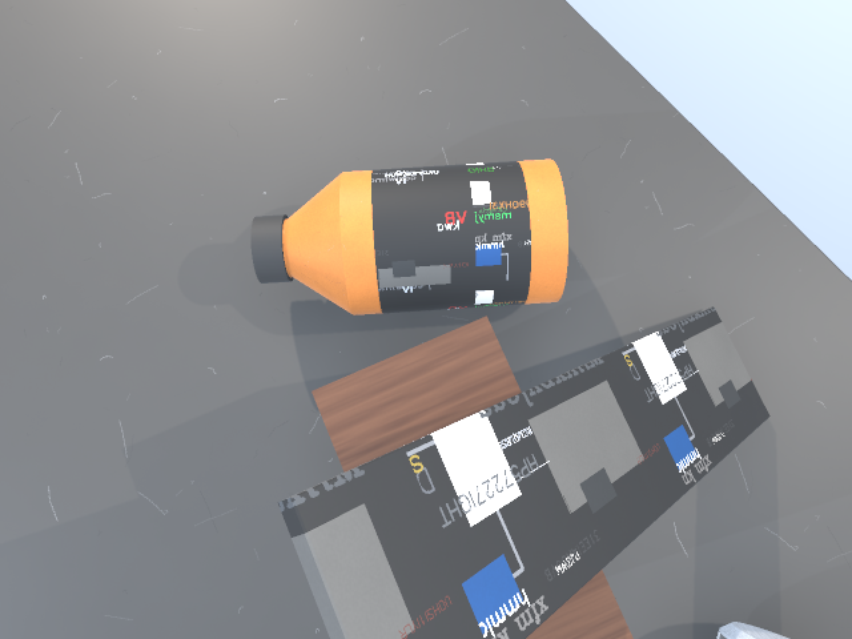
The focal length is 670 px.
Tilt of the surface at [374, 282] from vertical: 43 degrees
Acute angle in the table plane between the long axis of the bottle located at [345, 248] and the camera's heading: 86 degrees
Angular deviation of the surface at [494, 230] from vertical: 77 degrees
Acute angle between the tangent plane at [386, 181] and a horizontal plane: 37 degrees
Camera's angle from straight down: 9 degrees
